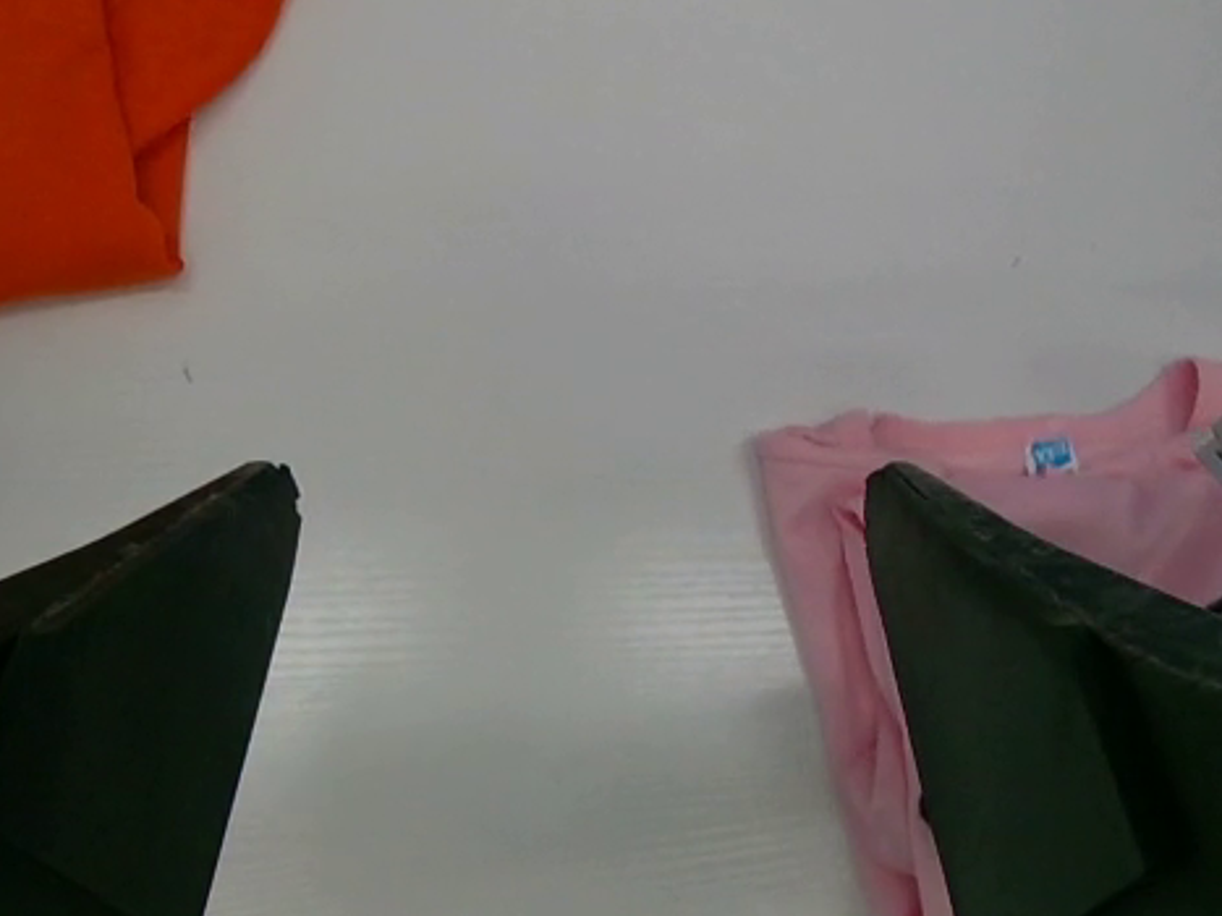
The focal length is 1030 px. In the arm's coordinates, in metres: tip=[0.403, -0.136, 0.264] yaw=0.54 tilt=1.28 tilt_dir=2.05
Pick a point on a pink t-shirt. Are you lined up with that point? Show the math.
Pink t-shirt: pixel (1134, 509)
Going straight down, the gripper lands at: (469, 659)
Offset right in the picture ≈ 0.273 m
Offset up in the picture ≈ 0.063 m
Picture right, in the arm's axes = (cos(yaw), sin(yaw)) = (cos(0.54), sin(0.54)) = (0.858, 0.514)
Picture up, in the arm's axes = (-sin(yaw), cos(yaw)) = (-0.514, 0.858)
Move = offset right × picture right + offset up × picture up = 0.273 × (0.858, 0.514) + 0.063 × (-0.514, 0.858) = (0.202, 0.194) m
Goal = tip + move = (0.403, -0.136) + (0.202, 0.194) = (0.605, 0.058) m
Distance to move = √(0.202² + 0.194²) = 0.280 m
Lined up (within 0.02 m)? 0.280 ≥ 0.02, so no
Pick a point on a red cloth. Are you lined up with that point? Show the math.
Red cloth: pixel (19, 1)
Going straight down, the gripper lands at: (469, 659)
Offset right in the picture ≈ -0.185 m
Offset up in the picture ≈ 0.234 m
Picture right, in the arm's axes = (cos(yaw), sin(yaw)) = (cos(0.54), sin(0.54)) = (0.858, 0.514)
Picture up, in the arm's axes = (-sin(yaw), cos(yaw)) = (-0.514, 0.858)
Move = offset right × picture right + offset up × picture up = -0.185 × (0.858, 0.514) + 0.234 × (-0.514, 0.858) = (-0.279, 0.106) m
Goal = tip + move = (0.403, -0.136) + (-0.279, 0.106) = (0.124, -0.030) m
Distance to move = √((-0.279)² + 0.106²) = 0.298 m
Lined up (within 0.02 m)? 0.298 ≥ 0.02, so no
